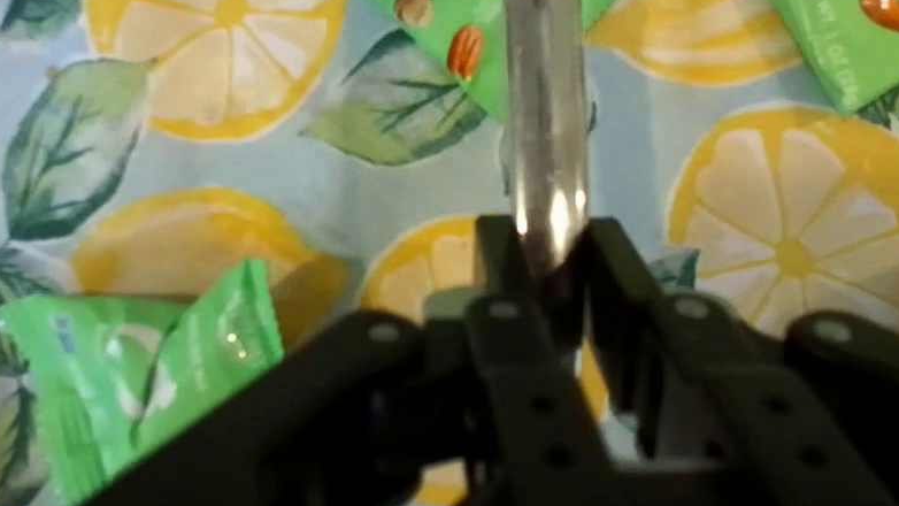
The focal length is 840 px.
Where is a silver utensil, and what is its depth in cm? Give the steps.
Position in the image: (545, 62)
Edges: (507, 81), (586, 81)
Apparent size = 586 − 507 = 79 px
Physical size ≈ 1.5 cm
Distance = focal length × physical size / apparent size = 840 × 1.5 / 79 = 15.9 cm
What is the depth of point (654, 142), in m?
0.235
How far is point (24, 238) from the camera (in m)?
0.240
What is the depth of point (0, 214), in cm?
24.1
